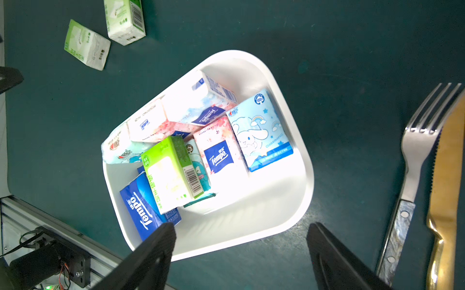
<question>How far is the fork at 422,132 displaced vertically from the end effector's aim, in the end effector frame? Roughly is fine. Write numbers in words.</question>
<answer>up twenty-five millimetres</answer>
<question>how far do I still have to push forward to be even with the green packet at 86,44
Roughly is fine. Write numbers in words.</question>
<answer>two hundred fifty-six millimetres</answer>
<question>vertical distance from gripper axis to the green packet at 86,44 (gripper frame)? Roughly is fine. Write numbers in words.</question>
<answer>up one hundred four millimetres</answer>
<question>Work out how far left or right the fork at 422,132 is from the claw. Roughly is fine. Write numbers in words.</question>
<answer>right one hundred seventy-eight millimetres</answer>
<question>Whether the white storage box at 268,207 is to the gripper's right.</question>
<answer>yes</answer>
<question>What's the forward offset of the fork at 422,132 from the fingertips along the tool axis? Roughly is fine. Write numbers in words.</question>
<answer>eighty-six millimetres</answer>
<question>which way to nudge the arm for the green packet at 86,44, left or right</question>
<answer>left</answer>
<question>How far past the fingertips, in the pointing direction, is the white storage box at 268,207? Roughly is fine. Write numbers in words.</question>
<answer>seventy-eight millimetres</answer>
